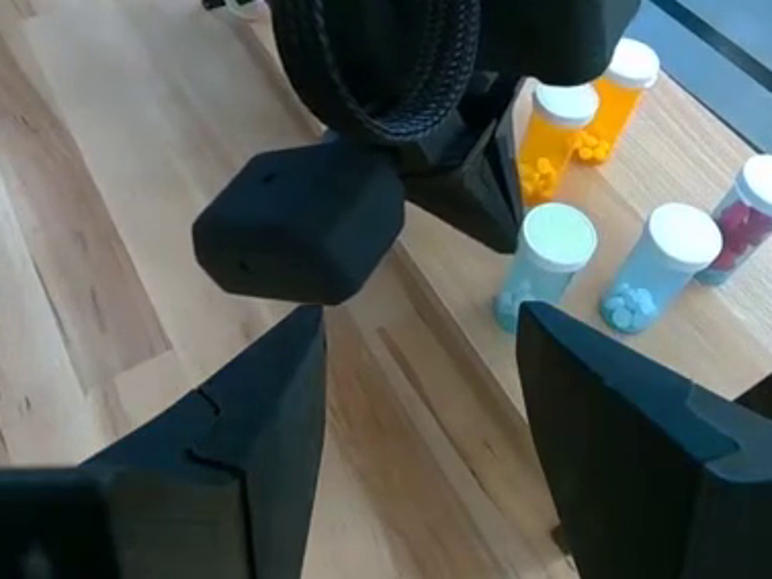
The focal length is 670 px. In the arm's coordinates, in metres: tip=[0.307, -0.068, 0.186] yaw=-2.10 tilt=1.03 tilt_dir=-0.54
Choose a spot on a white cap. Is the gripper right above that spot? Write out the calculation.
White cap: at (558, 234)
Where the gripper would land: (383, 570)
Error right in the image ≈ 0.058 m
Error up in the image ≈ 0.089 m
Image right, in the arm's axes = (cos(yaw), sin(yaw)) = (cos(-2.10), sin(-2.10)) = (-0.505, -0.863)
Image up, in the arm's axes = (-sin(yaw), cos(yaw)) = (0.863, -0.505)
Move = error right * image right + error up * image up = 0.058 * (-0.505, -0.863) + 0.089 * (0.863, -0.505) = (0.048, -0.095) m
Goal = tip + move = (0.307, -0.068) + (0.048, -0.095) = (0.355, -0.163) m
Length of the move = sqrt(0.048^2 + (-0.095)^2) = 0.106 m
Lined up (within 0.02 m)? 0.106 >= 0.02, so no
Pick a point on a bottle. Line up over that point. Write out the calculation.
Bottle: at (676, 246)
Where the gripper would land: (383, 570)
Error right in the image ≈ 0.101 m
Error up in the image ≈ 0.085 m
Image right, in the arm's axes = (cos(yaw), sin(yaw)) = (cos(-2.10), sin(-2.10)) = (-0.505, -0.863)
Image up, in the arm's axes = (-sin(yaw), cos(yaw)) = (0.863, -0.505)
Move = error right * image right + error up * image up = 0.101 * (-0.505, -0.863) + 0.085 * (0.863, -0.505) = (0.022, -0.130) m
Goal = tip + move = (0.307, -0.068) + (0.022, -0.130) = (0.329, -0.198) m
Length of the move = sqrt(0.022^2 + (-0.130)^2) = 0.132 m
Lined up to begin with (within 0.02 m)? 0.132 >= 0.02, so no
